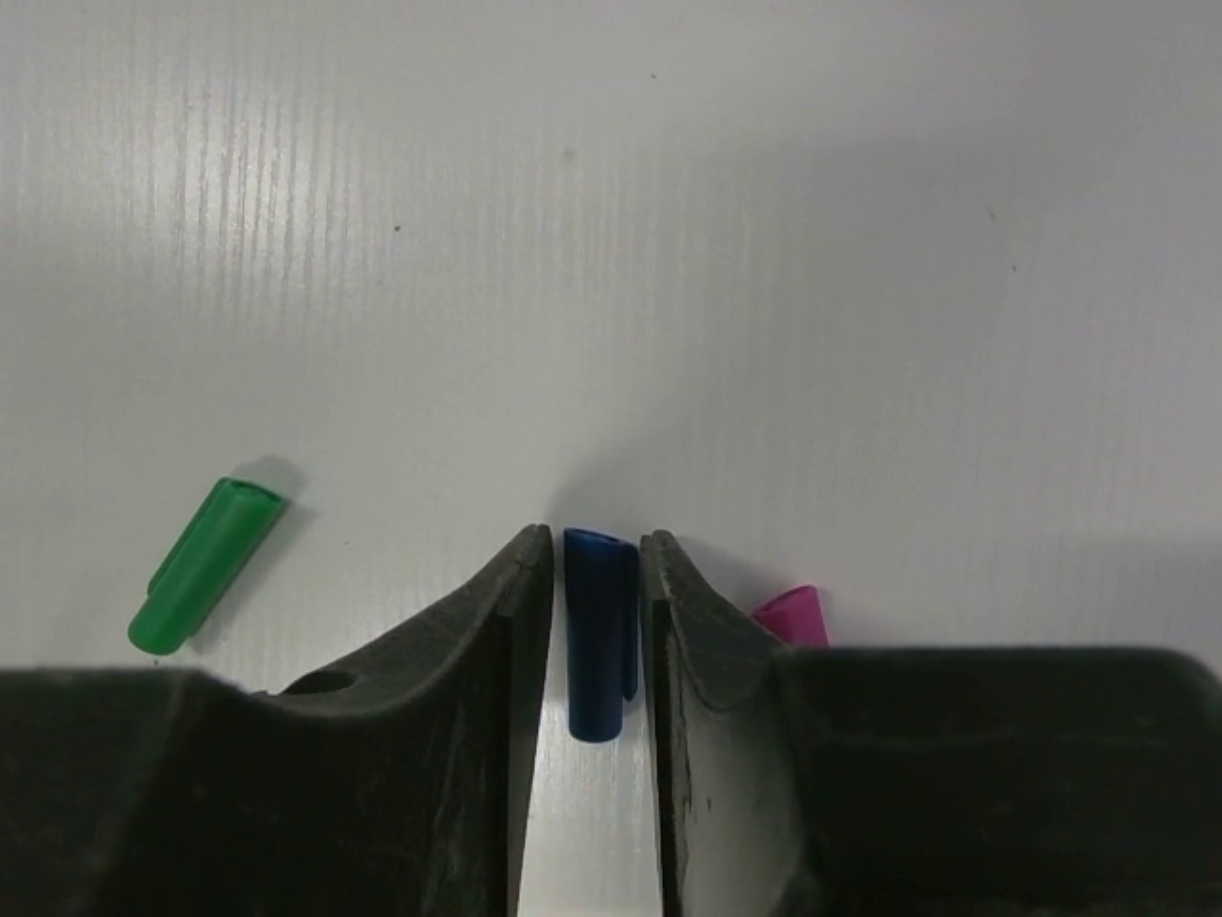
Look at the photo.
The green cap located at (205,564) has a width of 0.5 inches.
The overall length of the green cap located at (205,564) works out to 1.7 inches.
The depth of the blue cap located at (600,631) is 5.8 inches.
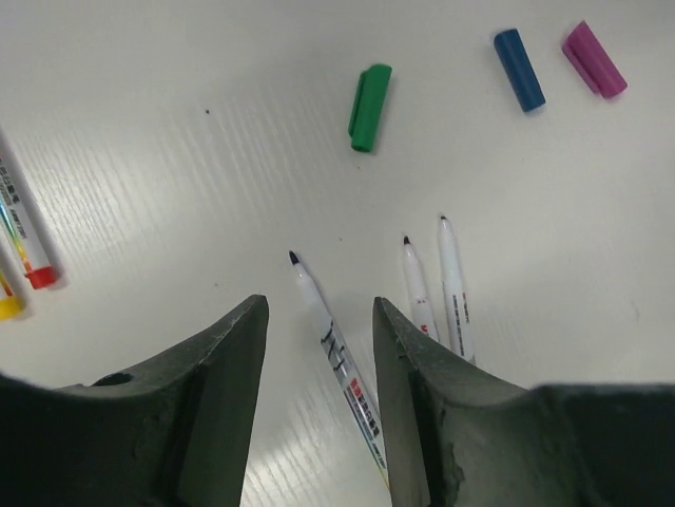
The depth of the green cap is 7.8 inches.
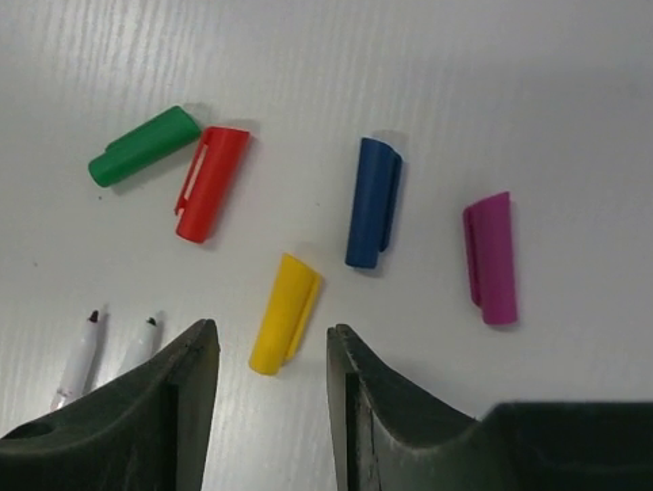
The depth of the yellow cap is 7.1 inches.
